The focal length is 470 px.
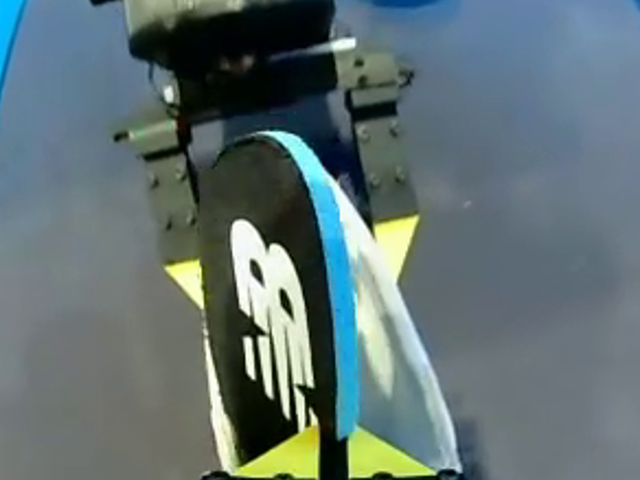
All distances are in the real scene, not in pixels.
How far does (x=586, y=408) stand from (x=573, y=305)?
6.0 centimetres

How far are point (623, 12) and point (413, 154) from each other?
0.262 metres

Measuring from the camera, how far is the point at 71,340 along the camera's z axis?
249 millimetres

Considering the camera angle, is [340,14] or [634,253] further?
[340,14]

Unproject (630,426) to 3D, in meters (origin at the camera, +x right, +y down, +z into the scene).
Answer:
(0.180, 0.108, 0.211)

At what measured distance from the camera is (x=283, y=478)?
0.088m

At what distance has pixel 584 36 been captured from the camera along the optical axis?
0.300 metres

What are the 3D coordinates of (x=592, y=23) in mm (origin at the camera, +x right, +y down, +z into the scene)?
(224, -182, 305)

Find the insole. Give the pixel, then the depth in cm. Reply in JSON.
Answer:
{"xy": [275, 316], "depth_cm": 12.5}

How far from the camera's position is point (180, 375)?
240 mm

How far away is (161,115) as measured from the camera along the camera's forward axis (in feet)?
0.624

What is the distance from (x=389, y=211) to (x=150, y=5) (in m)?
0.126

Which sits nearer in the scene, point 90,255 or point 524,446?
point 524,446

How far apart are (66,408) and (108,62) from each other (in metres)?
0.253

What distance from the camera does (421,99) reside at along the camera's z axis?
11.25 inches

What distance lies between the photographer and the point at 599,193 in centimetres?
25.8

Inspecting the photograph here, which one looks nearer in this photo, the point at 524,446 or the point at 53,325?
the point at 524,446

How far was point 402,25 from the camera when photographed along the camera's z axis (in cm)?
30.9
